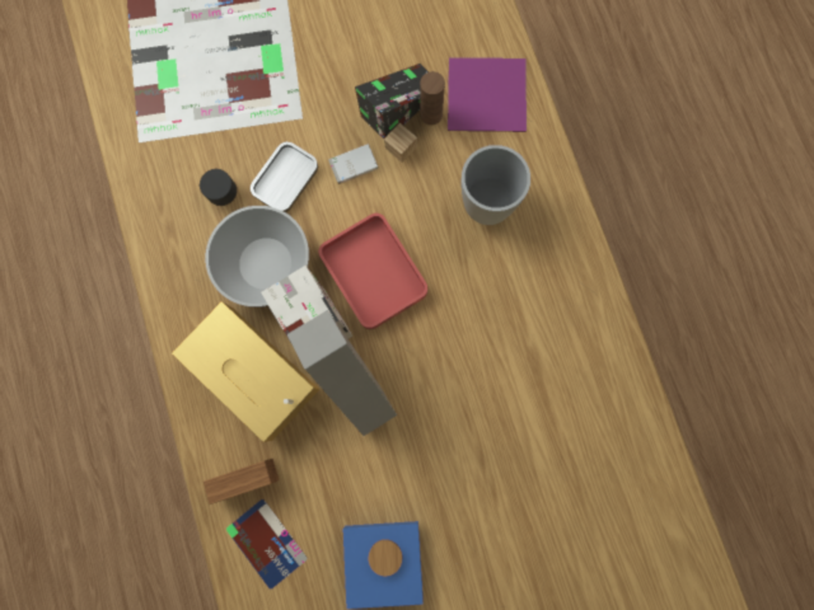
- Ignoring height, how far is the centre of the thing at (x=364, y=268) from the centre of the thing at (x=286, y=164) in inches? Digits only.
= 6
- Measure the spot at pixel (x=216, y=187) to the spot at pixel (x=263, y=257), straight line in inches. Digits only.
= 4
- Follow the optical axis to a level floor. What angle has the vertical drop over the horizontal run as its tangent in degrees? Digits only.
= 81
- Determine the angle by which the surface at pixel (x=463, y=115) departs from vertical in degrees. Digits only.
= 90
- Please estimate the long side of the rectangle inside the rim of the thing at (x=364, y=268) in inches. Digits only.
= 4
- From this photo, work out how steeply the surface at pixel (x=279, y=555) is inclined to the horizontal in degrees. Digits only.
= 0
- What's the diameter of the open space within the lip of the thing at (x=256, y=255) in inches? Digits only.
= 4
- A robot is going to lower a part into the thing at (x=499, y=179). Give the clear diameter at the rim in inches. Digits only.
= 3
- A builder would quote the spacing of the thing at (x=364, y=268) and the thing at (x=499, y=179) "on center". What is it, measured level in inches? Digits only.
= 7
